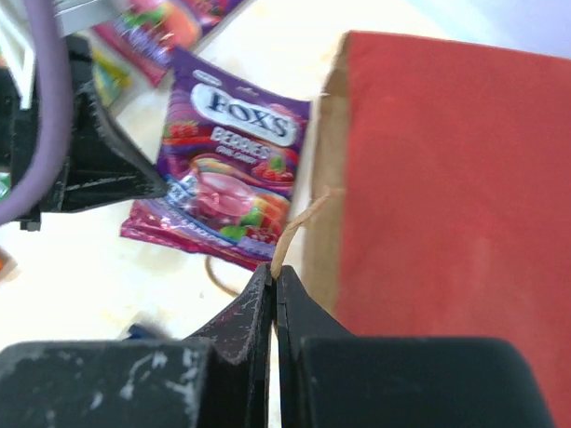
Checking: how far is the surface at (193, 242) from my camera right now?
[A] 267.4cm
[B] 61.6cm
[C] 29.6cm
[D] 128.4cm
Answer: C
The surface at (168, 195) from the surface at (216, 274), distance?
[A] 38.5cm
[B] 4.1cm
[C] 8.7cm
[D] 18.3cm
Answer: C
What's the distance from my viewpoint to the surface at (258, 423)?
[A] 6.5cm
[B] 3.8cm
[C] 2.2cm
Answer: A
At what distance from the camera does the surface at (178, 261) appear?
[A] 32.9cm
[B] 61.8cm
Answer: A
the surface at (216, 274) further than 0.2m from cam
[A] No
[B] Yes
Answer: B
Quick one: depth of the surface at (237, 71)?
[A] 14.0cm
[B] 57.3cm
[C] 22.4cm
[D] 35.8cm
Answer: D
